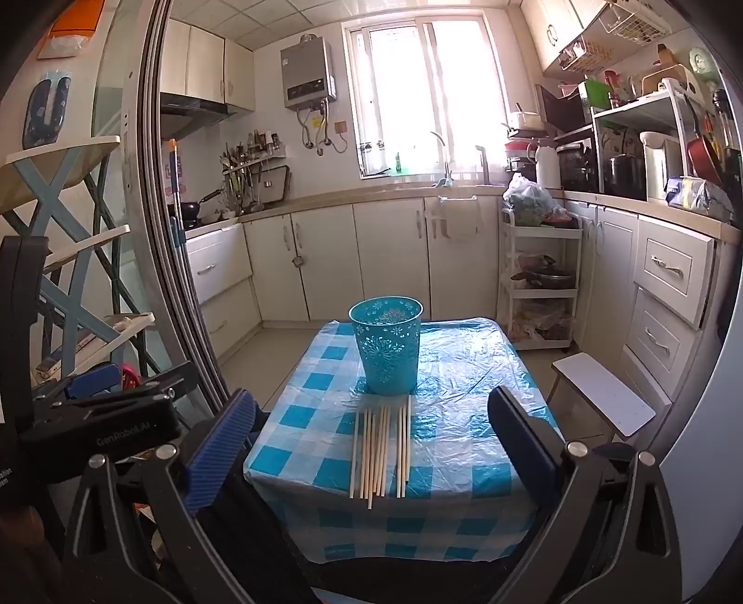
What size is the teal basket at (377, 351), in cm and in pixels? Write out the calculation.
Real size ~ 19.5 cm
Edges: (385, 296), (385, 395)
Size in pixels = 395 - 296 = 99 px
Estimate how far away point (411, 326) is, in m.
0.473
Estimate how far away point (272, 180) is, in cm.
186.7
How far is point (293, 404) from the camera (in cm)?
52.5
